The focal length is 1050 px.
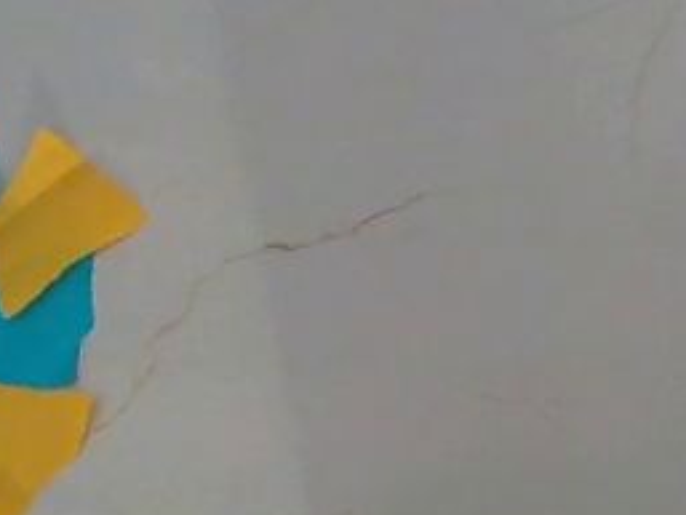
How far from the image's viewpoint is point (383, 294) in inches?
11.79

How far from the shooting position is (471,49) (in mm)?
337

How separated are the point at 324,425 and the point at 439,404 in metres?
0.032

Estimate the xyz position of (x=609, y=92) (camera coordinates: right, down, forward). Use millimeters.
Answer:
(80, -49, 319)

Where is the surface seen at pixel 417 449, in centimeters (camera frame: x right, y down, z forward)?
(2.0, 5.1, 27.4)

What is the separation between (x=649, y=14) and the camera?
0.331 m

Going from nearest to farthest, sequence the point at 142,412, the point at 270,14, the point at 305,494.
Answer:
the point at 305,494 → the point at 142,412 → the point at 270,14

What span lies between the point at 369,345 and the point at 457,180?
0.059 m

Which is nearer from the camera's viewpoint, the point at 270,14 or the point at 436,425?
the point at 436,425

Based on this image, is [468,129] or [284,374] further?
[468,129]

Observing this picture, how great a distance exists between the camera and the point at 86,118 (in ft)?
1.161

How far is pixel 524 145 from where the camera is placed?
316mm

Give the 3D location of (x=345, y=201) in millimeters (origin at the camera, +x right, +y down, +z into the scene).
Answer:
(1, -16, 318)

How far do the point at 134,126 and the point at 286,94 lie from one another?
0.051m

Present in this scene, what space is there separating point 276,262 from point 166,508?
78 mm

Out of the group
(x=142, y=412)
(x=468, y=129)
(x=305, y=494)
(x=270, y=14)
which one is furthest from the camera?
(x=270, y=14)

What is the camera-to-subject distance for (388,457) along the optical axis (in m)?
0.274

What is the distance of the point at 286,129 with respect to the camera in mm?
336

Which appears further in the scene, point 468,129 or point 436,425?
point 468,129

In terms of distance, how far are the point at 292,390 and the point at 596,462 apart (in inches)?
3.34

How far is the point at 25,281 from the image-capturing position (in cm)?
32.4

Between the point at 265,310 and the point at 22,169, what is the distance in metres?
0.101

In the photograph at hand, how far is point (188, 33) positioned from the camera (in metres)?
0.364
